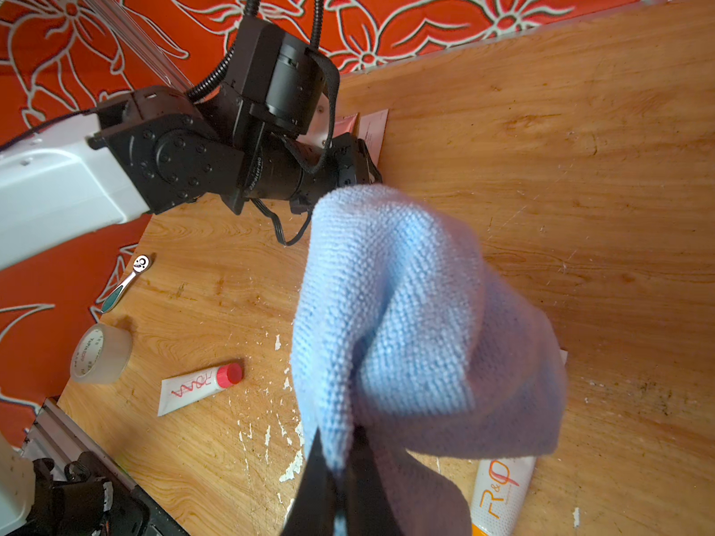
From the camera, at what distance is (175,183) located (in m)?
0.22

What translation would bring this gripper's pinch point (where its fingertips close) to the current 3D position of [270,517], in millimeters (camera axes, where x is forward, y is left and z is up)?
(233, 91, -206)

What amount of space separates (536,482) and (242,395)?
33.5cm

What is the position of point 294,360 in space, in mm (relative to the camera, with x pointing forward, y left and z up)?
(87, 19, -25)

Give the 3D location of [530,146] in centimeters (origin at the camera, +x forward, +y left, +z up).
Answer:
(37.4, -20.9, 13.8)

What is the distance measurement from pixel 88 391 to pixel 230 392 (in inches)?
13.63

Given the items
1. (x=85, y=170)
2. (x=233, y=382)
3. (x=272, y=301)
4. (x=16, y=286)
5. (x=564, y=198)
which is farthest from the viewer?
(x=16, y=286)

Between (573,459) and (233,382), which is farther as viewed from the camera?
(233,382)

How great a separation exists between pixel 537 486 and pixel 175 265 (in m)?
0.62

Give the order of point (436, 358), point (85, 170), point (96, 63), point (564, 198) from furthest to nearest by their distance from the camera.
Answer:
1. point (96, 63)
2. point (564, 198)
3. point (85, 170)
4. point (436, 358)

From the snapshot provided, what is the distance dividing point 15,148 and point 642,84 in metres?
0.58

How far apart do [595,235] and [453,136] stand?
0.21 meters

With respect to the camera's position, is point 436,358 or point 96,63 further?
point 96,63

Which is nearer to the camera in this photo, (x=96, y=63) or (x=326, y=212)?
(x=326, y=212)

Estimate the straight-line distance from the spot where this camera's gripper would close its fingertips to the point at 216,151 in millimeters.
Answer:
215

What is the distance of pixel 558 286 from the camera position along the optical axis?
1.009ft

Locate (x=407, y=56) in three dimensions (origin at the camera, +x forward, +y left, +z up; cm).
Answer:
(54.3, -8.9, 36.0)

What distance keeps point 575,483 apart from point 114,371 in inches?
25.76

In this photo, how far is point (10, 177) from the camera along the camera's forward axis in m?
0.17

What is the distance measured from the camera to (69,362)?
601mm

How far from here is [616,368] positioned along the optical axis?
268 mm

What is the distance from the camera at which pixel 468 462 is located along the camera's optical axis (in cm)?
28.5

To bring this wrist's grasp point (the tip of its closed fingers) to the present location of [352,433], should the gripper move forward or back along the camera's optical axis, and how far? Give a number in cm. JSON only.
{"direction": "back", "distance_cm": 2.2}

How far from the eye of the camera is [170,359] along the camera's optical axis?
0.48 m

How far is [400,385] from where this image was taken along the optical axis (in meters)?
0.08

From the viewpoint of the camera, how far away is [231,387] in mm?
414

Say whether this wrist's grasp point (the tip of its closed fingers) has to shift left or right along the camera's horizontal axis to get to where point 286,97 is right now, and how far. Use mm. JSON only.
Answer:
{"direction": "left", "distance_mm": 55}
